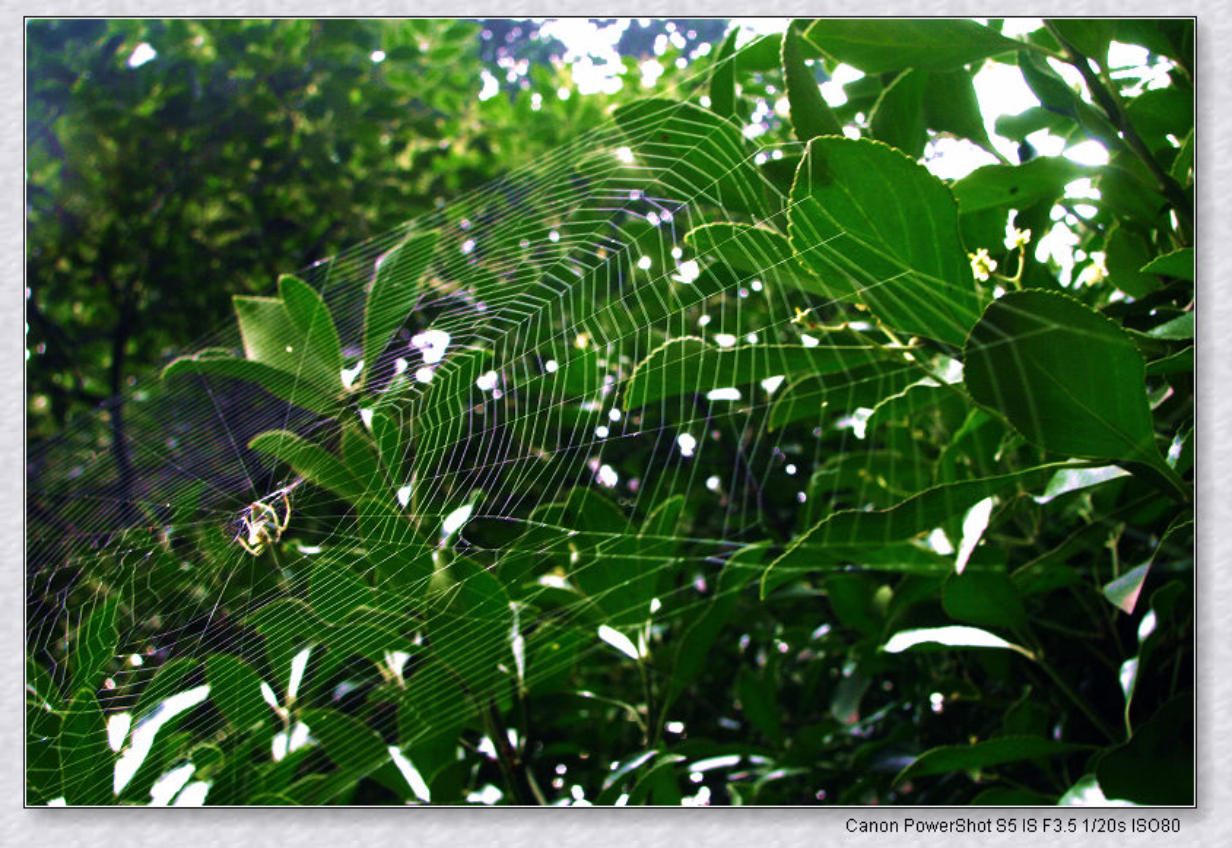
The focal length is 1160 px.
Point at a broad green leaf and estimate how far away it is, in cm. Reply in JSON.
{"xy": [894, 524], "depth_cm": 44.1}
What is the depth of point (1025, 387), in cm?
40.0
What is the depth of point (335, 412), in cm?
56.8
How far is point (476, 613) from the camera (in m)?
0.54
